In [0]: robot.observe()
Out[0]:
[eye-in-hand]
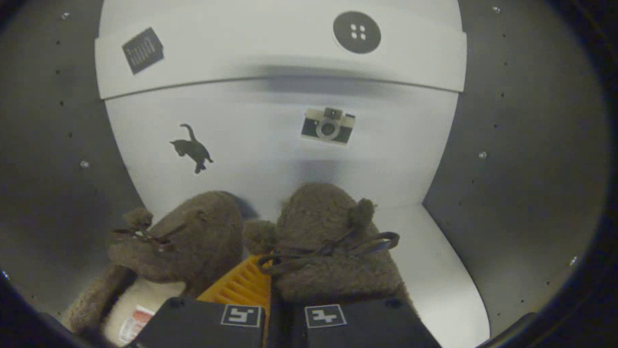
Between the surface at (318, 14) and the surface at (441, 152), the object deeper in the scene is the surface at (441, 152).
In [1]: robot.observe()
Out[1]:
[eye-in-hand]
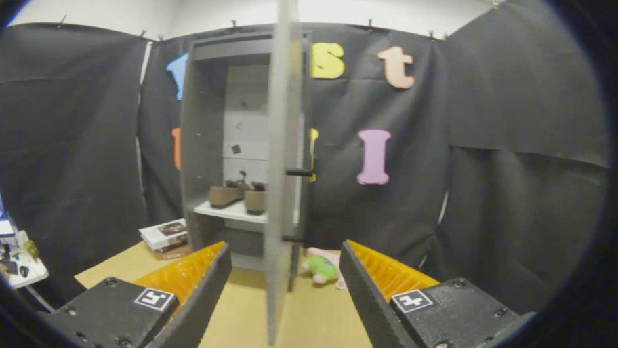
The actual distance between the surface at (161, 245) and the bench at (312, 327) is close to 28 inches.
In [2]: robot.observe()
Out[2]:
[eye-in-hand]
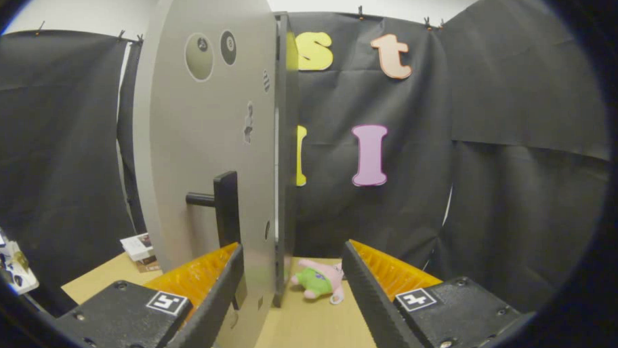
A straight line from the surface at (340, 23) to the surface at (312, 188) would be 36 inches long.
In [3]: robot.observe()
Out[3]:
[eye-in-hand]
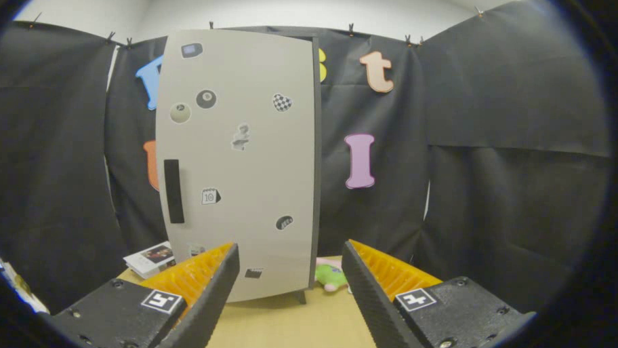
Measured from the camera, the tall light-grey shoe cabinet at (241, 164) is 18 inches away.
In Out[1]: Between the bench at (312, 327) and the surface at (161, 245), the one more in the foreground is the bench at (312, 327).
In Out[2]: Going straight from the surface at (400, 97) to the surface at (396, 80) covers 4 inches.
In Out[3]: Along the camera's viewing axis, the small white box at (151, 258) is 26 inches out.
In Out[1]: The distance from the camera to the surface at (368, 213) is 44 inches.
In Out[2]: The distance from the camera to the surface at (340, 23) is 33 inches.
